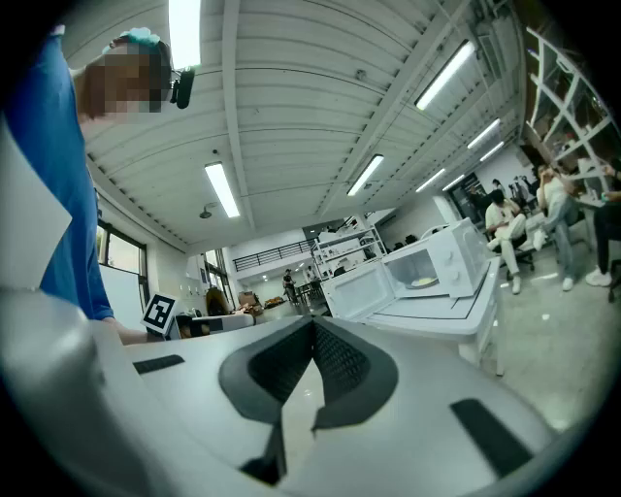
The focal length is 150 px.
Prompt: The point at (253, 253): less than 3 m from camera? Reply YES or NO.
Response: NO.

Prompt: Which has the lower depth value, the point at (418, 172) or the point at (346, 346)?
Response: The point at (346, 346).

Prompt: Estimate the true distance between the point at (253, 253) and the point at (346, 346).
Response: 4.30 m.

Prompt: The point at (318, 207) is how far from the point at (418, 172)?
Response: 3.14 m.

